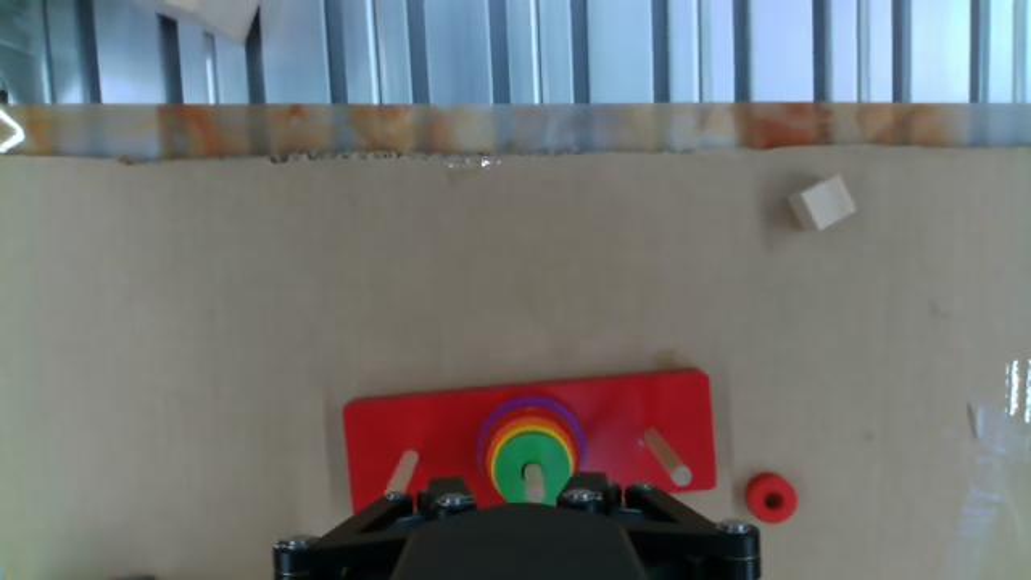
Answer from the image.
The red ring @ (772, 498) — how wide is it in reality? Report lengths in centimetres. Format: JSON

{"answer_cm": 2.5}

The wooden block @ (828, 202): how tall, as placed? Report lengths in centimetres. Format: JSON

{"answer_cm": 2.4}

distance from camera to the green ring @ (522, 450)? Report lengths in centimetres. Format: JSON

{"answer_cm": 32.0}

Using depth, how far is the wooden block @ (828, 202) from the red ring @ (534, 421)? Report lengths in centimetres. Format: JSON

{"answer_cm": 17.2}

